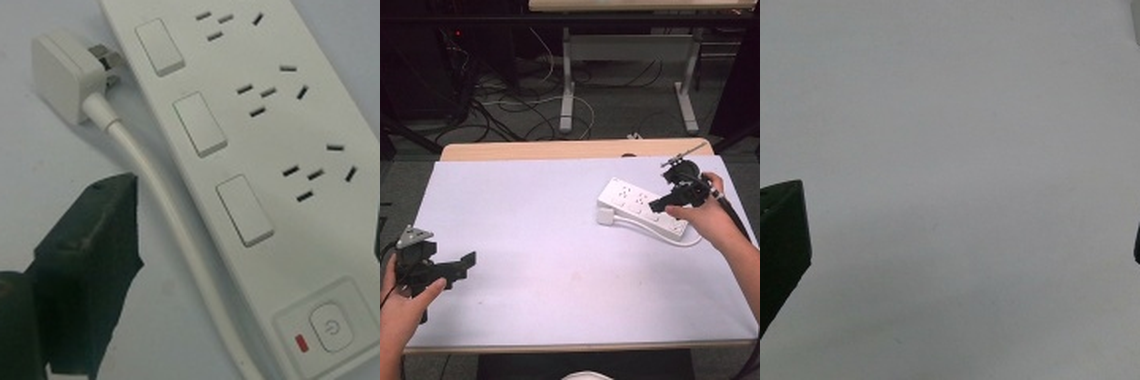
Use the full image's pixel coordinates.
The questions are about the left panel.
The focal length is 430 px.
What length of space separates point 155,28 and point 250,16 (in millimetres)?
47

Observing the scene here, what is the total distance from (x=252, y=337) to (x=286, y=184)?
2.77 inches

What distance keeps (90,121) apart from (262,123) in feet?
0.295

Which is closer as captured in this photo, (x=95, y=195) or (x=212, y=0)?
(x=95, y=195)

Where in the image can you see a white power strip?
[266, 157]

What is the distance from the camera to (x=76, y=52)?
0.198m

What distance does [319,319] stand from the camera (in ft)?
0.558

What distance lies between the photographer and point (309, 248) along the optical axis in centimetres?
17.9

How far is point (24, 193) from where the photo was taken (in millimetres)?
217

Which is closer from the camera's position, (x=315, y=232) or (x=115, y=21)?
(x=315, y=232)

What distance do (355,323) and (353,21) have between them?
0.162m

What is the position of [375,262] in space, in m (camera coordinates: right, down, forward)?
(0.078, 0.030, 0.176)

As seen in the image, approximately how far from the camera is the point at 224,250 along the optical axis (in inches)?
7.13

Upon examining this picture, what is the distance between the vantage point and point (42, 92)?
0.727 ft

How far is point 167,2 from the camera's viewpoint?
21.2 centimetres

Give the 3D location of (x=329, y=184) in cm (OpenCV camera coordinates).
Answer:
(6.1, -0.2, 18.5)

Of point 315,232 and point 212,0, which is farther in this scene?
point 212,0

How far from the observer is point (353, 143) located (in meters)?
0.189
